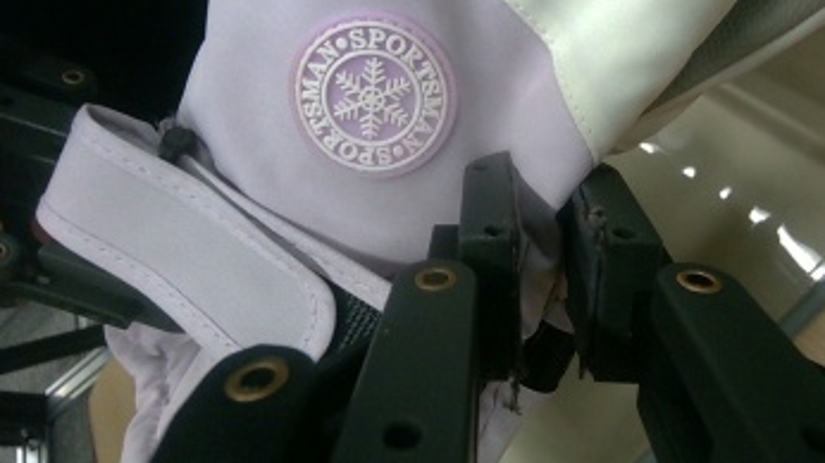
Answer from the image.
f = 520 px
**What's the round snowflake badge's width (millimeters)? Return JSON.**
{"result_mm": 29}

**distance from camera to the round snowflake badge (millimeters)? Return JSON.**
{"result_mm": 94}

